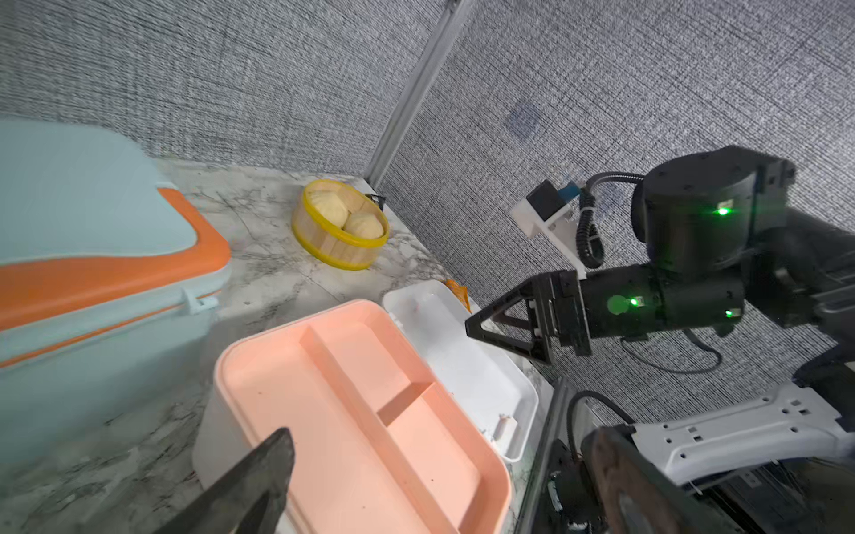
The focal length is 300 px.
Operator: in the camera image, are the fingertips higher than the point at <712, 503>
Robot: Yes.
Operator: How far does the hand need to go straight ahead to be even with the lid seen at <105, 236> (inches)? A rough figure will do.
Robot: Something like 4 in.
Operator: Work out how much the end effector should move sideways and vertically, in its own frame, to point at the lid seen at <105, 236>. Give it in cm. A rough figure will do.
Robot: Move 19 cm left and 3 cm up.
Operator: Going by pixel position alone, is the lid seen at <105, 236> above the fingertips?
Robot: Yes.
